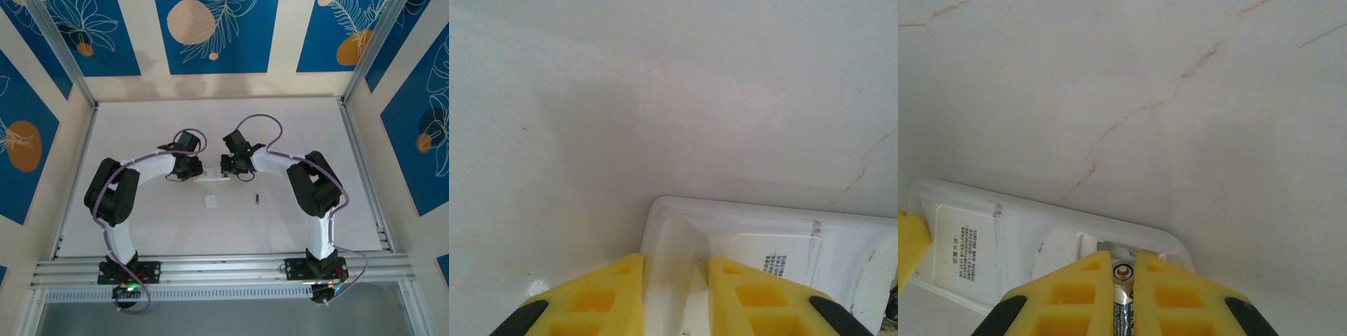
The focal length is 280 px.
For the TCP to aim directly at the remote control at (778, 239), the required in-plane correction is 3.6 cm to the right and 0.6 cm up.
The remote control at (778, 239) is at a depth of 9.9 cm.
